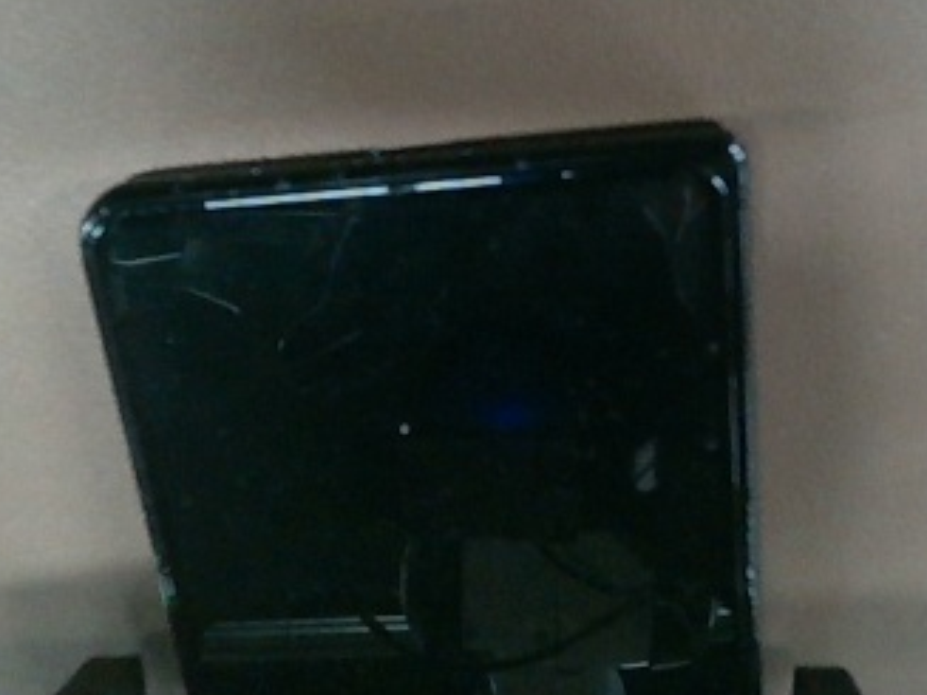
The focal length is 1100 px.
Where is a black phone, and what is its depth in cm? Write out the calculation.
Position in the image: (435, 384)
Edge pixels: (160, 563), (752, 543)
Apparent size = √((752 - 160)² + (563 - 543)²) = 592 px
Real size ≈ 6.9 cm
Distance from the camera = focal length · real size / apparent size = 1100 · 6.9 / 592 = 12.8 cm
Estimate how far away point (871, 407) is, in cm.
13.4
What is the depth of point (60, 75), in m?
0.12
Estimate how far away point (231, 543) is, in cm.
12.6
